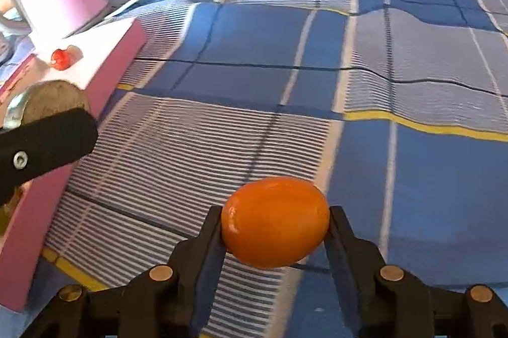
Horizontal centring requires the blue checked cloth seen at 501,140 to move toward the left.
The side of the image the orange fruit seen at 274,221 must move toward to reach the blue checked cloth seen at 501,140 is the right.
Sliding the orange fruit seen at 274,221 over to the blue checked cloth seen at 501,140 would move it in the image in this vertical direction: up.
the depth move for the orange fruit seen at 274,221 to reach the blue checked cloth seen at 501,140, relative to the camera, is farther
